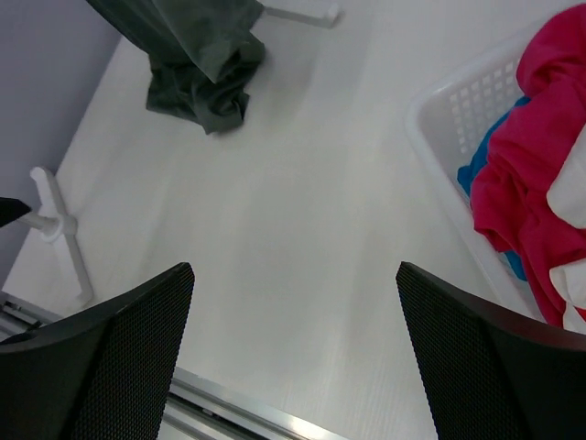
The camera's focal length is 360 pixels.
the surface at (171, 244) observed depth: 53.3 centimetres
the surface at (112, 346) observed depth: 8.6 centimetres
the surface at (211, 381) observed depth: 43.0 centimetres
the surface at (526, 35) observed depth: 29.9 centimetres
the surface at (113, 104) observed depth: 74.1 centimetres
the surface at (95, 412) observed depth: 7.8 centimetres
